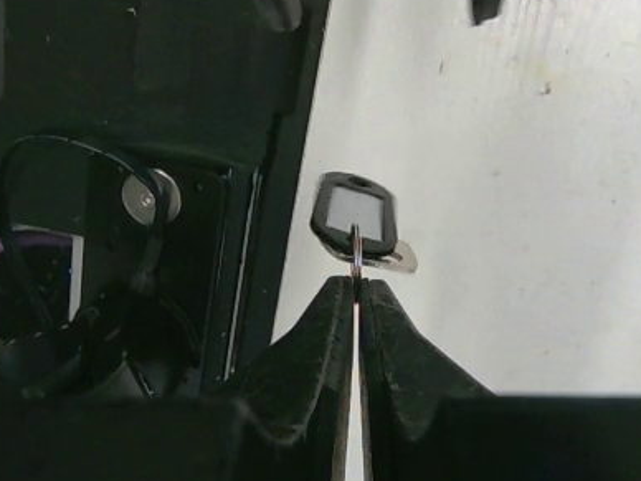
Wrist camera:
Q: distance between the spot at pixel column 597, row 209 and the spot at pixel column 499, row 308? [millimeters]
71 millimeters.
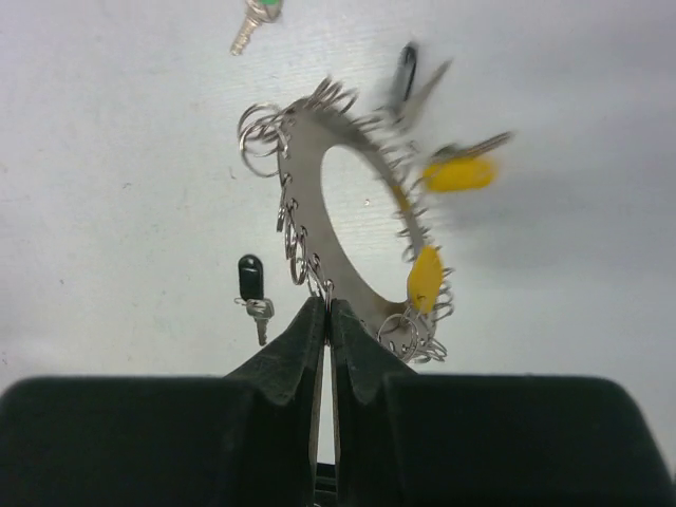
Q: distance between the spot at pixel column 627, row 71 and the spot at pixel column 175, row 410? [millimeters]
298 millimeters.
